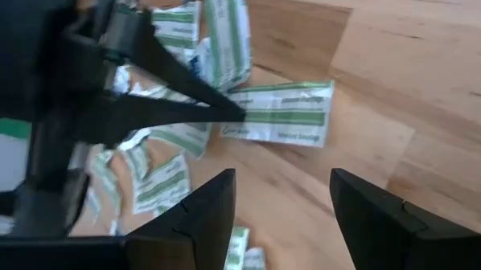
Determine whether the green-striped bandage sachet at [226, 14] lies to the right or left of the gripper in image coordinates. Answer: left
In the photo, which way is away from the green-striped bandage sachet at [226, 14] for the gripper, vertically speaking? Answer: down
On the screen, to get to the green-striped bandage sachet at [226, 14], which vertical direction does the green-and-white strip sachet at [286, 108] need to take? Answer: up
